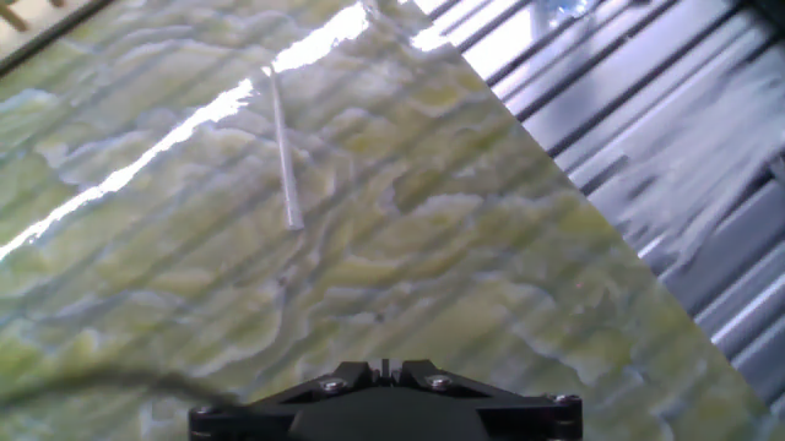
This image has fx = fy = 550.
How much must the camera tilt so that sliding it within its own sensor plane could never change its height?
14 deg.

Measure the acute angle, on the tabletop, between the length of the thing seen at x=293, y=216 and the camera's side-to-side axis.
78 deg.

